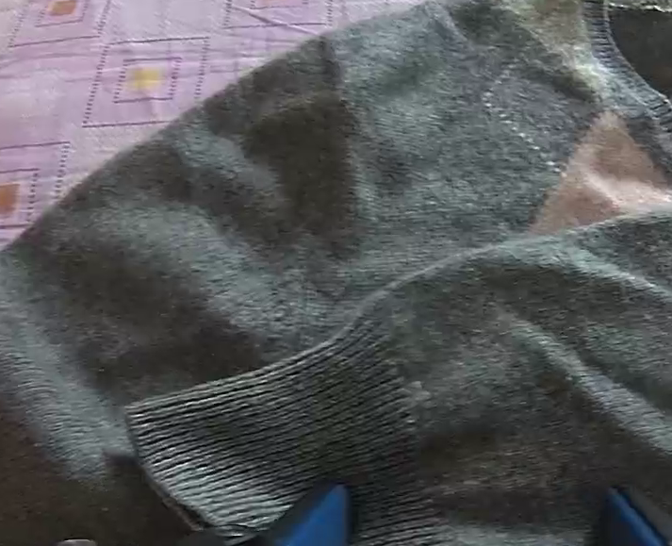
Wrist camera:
the point at (488, 133) depth estimate: 21.9cm.
the grey sweater located at (317, 179) depth: 21.1cm.
camera range to the point at (472, 41): 23.7cm.
the point at (385, 430) or the point at (524, 246) in front: The point at (385, 430).
range to the point at (226, 372): 17.4cm.
